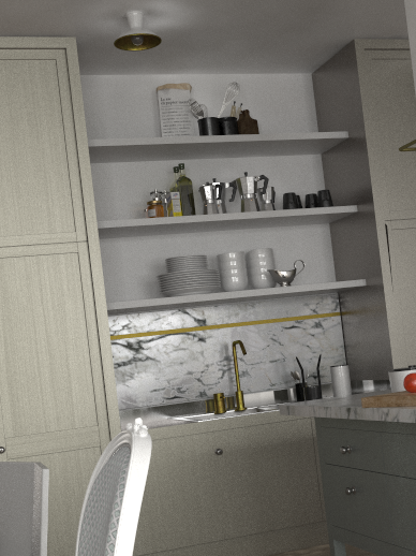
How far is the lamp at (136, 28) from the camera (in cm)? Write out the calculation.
Edge pixels: (114, 41), (161, 41)
Real size ≈ 19.4 cm
Size in pixels = 161 − 114 = 47 px
Focal length ≈ 950 px
Distance from the camera = focal length × real size ÷ size in pixels = 950 × 19.4 ÷ 47 = 392.1 cm
